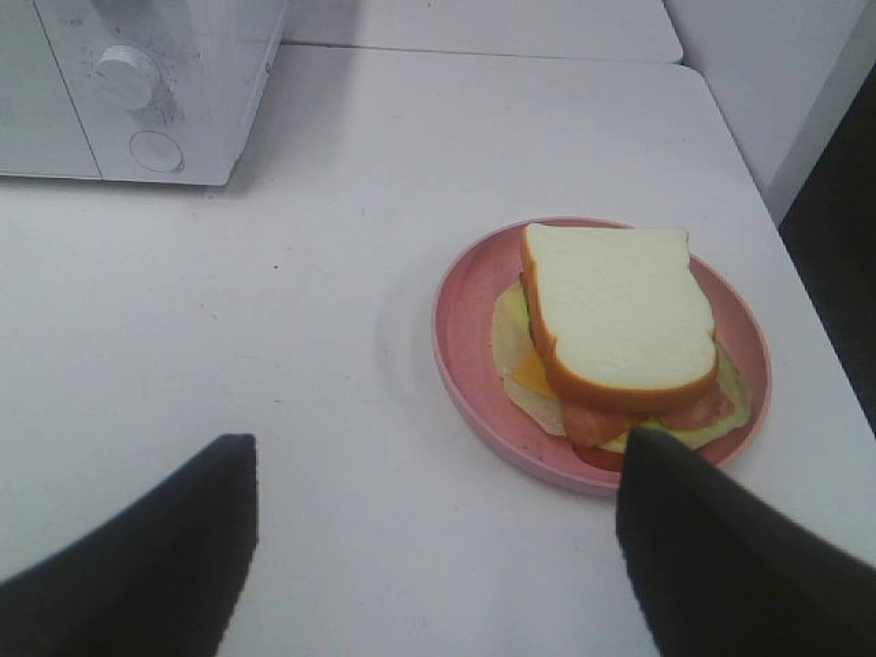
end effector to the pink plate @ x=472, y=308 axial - 32 cm
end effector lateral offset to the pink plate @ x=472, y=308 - 3 cm to the right
